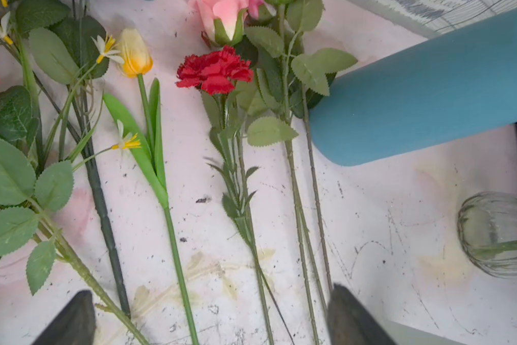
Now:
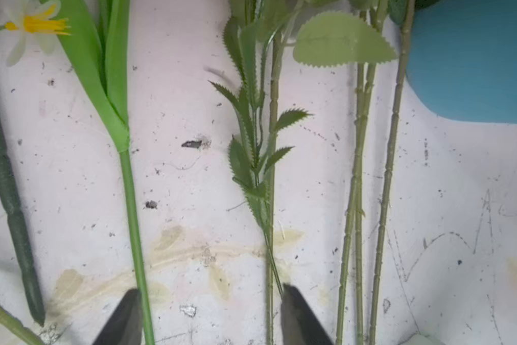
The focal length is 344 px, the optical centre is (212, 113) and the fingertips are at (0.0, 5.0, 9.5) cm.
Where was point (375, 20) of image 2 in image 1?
[285, 118]
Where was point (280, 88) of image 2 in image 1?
[244, 161]
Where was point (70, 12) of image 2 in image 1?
[139, 136]
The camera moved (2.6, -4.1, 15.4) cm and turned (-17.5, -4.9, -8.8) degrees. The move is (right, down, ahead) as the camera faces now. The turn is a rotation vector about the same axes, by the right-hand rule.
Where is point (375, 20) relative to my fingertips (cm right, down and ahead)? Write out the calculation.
In image 1: (285, 118)
Lens distortion: small
With the camera's turn undone = (285, 118) rotated by (17.5, 4.9, 8.8) degrees = (327, 24)
Shift in x = 327 - 375 = -48 px
Pixels from centre = 327 - 212 = 115 px
Depth = (focal length * move right - pixels from centre * move ahead) / shift = (344 * 2.6 - 115 * 15.4) / (-48) = (894.4 - 1771) / (-48) = -876.6 / (-48) = 18.3 cm
Right of the camera ≈ 8.6 cm
Down from the camera ≈ -4.6 cm
From the fingertips = (right, down, depth) - fingertips = (8.6, -4.6, 18.3) - (0.0, 5.0, 9.5) = (8.6, -9.6, 8.8) cm
Between the fingers? no
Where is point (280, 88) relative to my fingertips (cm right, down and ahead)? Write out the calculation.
In image 1: (244, 161)
Lens distortion: small, but non-square pixels can throw off triangulation
Depth by eye ≈ 20.8 cm
Right of the camera = (x - centre x) * depth / focal length = (280 - 212) * 20.8 / 344 = 4.1 cm
Down from the camera = (y - centre y) * depth / focal length = (88 - 113) * 20.8 / 344 = -1.5 cm
From the fingertips = (right, down, depth) - fingertips = (4.1, -1.5, 20.8) - (0.0, 5.0, 9.5) = (4.1, -6.5, 11.3) cm
Between the fingers? no
